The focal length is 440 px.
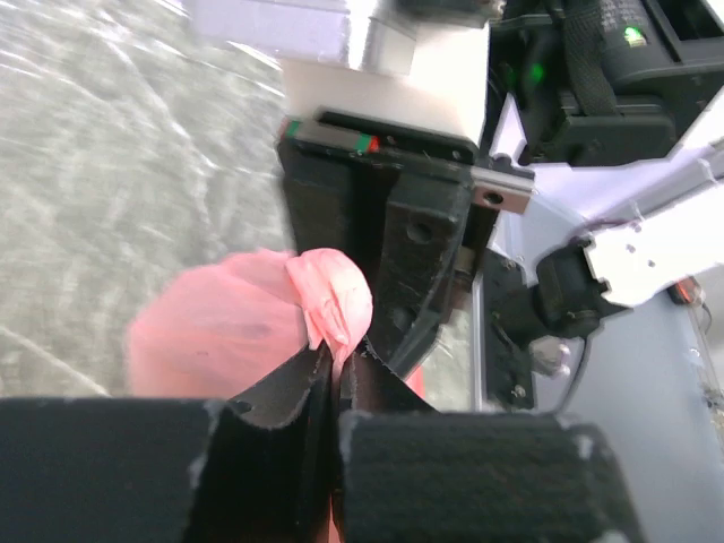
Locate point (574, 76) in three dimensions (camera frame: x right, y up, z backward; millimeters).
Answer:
(82, 76, -168)

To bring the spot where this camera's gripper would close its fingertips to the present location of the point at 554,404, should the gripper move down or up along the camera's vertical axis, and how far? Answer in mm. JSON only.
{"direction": "down", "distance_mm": 139}

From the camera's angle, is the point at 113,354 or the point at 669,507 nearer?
the point at 113,354

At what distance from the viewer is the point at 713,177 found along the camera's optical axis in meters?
0.62

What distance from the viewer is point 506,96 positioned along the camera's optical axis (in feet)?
0.62

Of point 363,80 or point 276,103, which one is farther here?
point 276,103

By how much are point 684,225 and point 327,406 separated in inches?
15.54

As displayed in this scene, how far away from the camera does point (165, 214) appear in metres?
0.38

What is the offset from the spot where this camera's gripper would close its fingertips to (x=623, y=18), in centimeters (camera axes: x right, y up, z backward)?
(10.5, 11.4, -1.6)

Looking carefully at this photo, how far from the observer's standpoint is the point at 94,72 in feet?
1.31

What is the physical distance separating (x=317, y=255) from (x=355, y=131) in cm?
3.9

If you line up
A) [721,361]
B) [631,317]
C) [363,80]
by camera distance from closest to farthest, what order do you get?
1. [363,80]
2. [631,317]
3. [721,361]

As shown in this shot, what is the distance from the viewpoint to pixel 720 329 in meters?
0.88

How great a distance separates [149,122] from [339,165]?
14.00 inches

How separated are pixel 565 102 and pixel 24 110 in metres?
0.40

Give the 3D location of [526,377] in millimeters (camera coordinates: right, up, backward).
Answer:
(192, -119, -510)

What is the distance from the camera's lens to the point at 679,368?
0.73 m

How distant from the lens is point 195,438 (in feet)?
0.11

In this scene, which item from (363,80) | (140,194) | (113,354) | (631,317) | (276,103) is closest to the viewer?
(363,80)

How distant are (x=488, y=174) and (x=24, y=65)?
0.43 metres

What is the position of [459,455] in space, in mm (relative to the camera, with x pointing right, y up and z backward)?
(7, -13, -32)

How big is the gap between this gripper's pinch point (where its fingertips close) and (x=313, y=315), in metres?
0.03

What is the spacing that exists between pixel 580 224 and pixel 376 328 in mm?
720

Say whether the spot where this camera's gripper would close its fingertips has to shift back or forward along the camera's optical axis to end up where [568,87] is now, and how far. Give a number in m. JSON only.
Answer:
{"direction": "forward", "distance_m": 0.027}

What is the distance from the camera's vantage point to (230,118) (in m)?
0.46

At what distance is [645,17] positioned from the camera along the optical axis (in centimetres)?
17.0
